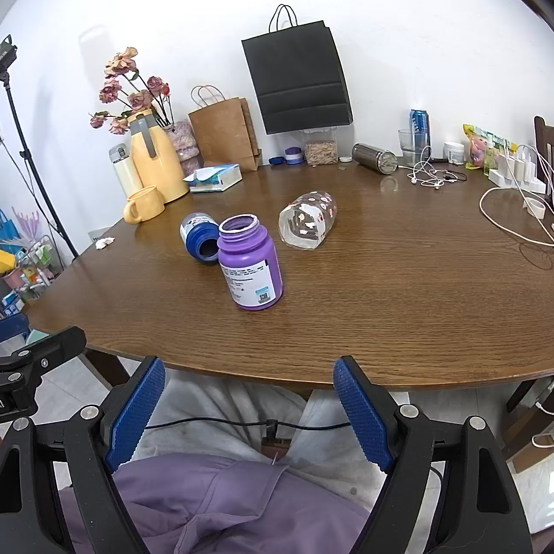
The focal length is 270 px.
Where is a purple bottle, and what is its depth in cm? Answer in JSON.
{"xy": [249, 264], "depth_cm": 26.5}
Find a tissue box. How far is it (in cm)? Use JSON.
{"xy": [211, 179], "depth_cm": 69.4}
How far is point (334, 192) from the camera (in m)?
0.534
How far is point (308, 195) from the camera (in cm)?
38.2
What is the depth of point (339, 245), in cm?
37.0
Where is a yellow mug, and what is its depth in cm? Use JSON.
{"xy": [144, 204], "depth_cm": 66.7}
